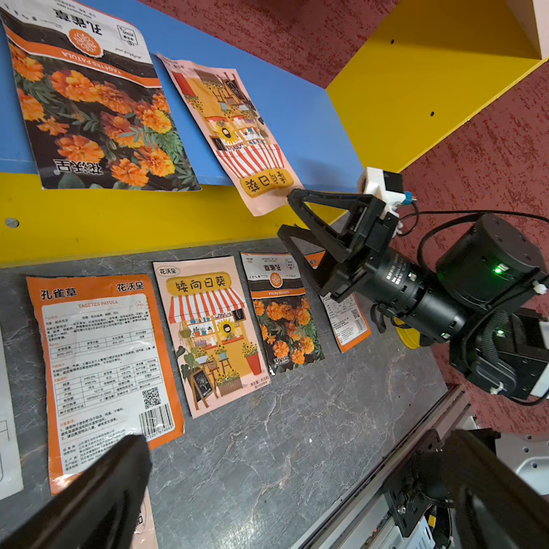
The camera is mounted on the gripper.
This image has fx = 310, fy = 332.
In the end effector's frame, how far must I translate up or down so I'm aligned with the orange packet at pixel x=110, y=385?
Down: 0.133 m
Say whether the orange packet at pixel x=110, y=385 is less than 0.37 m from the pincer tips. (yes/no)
Yes
